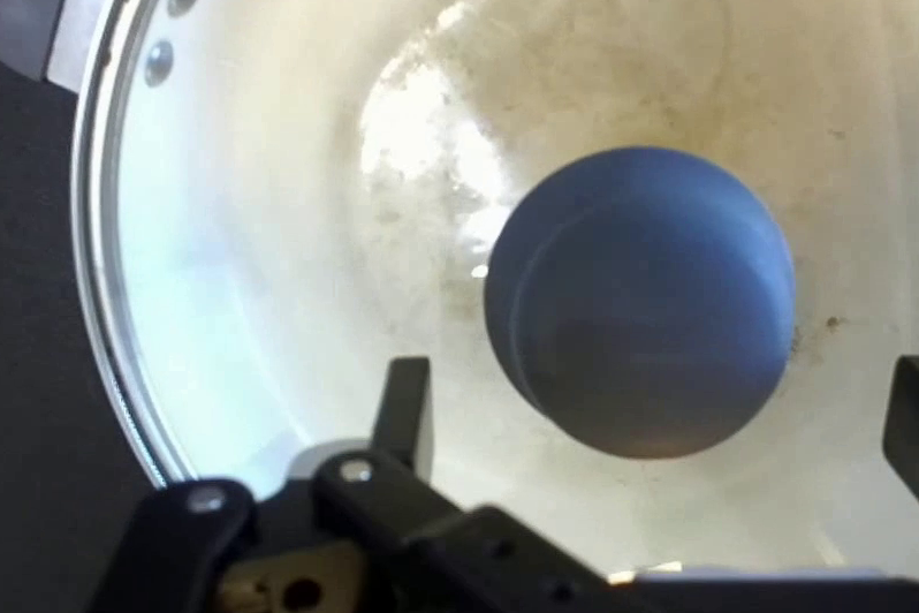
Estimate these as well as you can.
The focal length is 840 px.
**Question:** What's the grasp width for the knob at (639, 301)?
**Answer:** Best guess: 6.3cm.

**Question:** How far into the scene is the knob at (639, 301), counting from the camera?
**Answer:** That's 16.7cm.

